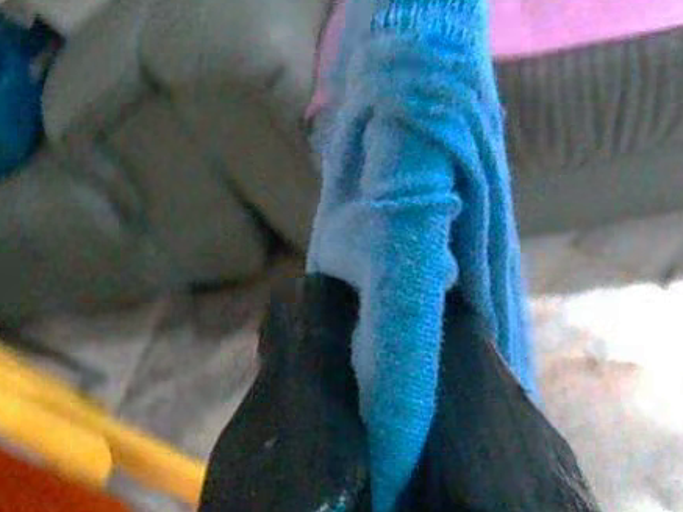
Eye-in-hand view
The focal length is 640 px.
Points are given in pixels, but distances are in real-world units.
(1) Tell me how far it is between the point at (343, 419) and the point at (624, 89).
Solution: around 81.0 centimetres
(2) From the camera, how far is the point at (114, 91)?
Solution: around 86.0 centimetres
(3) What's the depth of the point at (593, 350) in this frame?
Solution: around 94.0 centimetres
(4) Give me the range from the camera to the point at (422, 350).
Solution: around 6.2 centimetres
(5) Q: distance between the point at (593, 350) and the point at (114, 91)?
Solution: around 77.4 centimetres
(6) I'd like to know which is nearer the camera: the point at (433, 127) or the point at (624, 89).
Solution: the point at (433, 127)
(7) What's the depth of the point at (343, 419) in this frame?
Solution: around 6.2 centimetres
